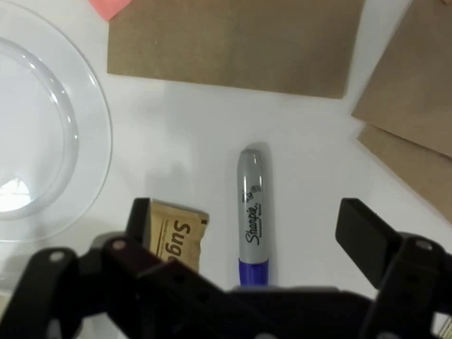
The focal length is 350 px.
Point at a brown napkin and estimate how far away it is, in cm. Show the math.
Location: (272, 45)
Endpoints: (108, 49), (352, 49)
Span in pixels = 352 - 108 = 244 px
Real span ~ 15.7 cm
Depth = focal length * real span / span in pixels = 350 * 15.7 / 244 = 22.5 cm
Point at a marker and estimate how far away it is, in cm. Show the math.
Location: (253, 256)
Endpoints: (238, 217), (264, 217)
Span in pixels = 264 - 238 = 26 px
Real span ~ 1.8 cm
Depth = focal length * real span / span in pixels = 350 * 1.8 / 26 = 24.2 cm
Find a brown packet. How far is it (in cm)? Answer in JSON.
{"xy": [178, 224], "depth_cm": 26.5}
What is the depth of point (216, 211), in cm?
26.5
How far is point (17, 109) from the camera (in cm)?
25.0
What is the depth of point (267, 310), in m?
0.09
